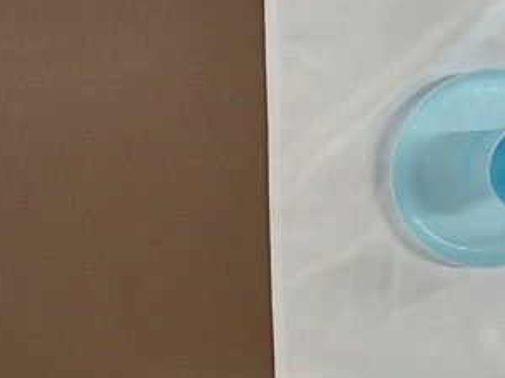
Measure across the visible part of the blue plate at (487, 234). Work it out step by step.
Actual size ≈ 18.3 cm
Edges: (491, 71), (491, 266)
Size in the image = 266 − 71 = 195 px
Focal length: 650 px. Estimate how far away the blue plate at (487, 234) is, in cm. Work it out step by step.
Depth = focal length × actual size / size in the image = 650 × 18.3 / 195 = 61.0 cm
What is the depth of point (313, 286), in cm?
63.9
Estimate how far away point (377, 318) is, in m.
0.643
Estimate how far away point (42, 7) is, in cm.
59.8
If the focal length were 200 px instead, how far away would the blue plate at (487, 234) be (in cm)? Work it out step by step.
Depth = focal length × actual size / size in the image = 200 × 18.3 / 195 = 18.8 cm
